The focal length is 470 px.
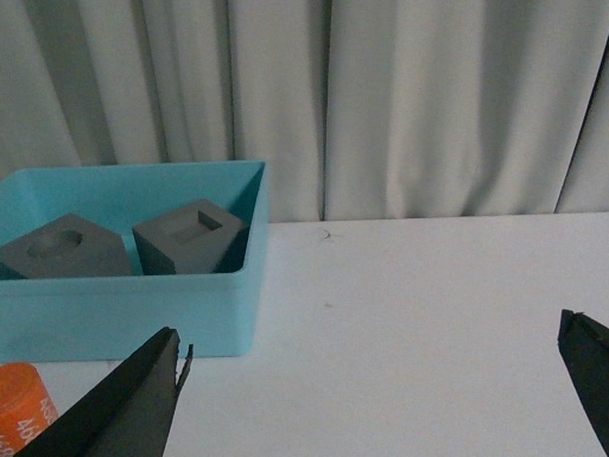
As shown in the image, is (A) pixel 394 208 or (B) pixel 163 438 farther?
(A) pixel 394 208

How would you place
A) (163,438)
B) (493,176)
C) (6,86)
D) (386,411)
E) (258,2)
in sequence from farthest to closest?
(493,176)
(6,86)
(258,2)
(386,411)
(163,438)

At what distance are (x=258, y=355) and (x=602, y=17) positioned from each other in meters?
0.488

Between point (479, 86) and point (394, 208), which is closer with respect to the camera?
point (479, 86)

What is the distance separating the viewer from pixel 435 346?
448mm

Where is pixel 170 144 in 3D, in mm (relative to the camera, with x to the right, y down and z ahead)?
(-165, -104, 585)

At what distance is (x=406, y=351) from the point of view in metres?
0.444

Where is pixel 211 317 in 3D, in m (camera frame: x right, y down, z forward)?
(-0.080, 0.077, 0.413)

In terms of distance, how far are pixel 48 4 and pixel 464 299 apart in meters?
0.552

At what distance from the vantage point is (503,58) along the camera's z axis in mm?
524

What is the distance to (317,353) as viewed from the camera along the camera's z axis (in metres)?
0.447

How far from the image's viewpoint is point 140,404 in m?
0.082

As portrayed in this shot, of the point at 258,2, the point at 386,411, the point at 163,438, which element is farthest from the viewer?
the point at 258,2

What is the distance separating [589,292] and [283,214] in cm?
37.7

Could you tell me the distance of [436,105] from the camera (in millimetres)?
556

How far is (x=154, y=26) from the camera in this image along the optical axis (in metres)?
0.502

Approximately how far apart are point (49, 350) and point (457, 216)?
0.515 meters

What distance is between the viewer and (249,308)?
418 millimetres

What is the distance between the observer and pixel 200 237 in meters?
0.467

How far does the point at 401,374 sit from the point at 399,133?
290 millimetres

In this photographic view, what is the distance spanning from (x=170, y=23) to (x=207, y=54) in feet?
0.156

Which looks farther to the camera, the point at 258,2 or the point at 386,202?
the point at 386,202

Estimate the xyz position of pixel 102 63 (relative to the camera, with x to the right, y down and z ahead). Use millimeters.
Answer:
(-221, -181, 517)
